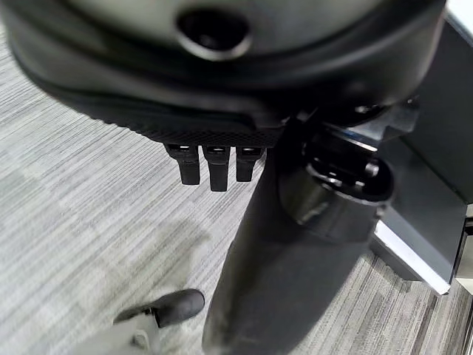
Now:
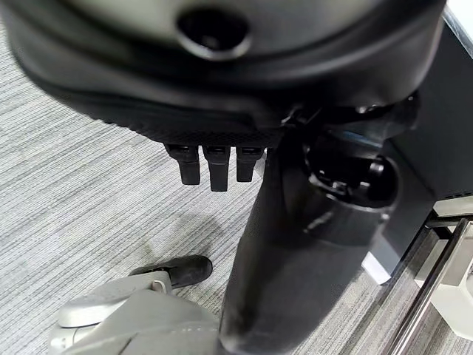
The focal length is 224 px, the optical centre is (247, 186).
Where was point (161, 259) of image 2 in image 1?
hidden
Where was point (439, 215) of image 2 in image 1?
[469, 216]
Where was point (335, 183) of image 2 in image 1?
on the gripper
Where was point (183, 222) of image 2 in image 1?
hidden
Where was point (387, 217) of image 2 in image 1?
on the gripper
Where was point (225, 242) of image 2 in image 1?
hidden
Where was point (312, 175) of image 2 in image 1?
on the gripper
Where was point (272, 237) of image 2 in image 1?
on the gripper
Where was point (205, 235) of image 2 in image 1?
hidden
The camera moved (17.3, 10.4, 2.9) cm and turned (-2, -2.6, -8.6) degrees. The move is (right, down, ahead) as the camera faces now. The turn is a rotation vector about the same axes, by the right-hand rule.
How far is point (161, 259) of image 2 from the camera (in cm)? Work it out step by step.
Same point in image 1: hidden, so can't triangulate
Depth by eye ≈ 57.8 cm
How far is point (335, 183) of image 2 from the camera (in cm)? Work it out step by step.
Same point in image 1: it moves with the camera, so can't triangulate
Depth by eye ≈ 6.1 cm
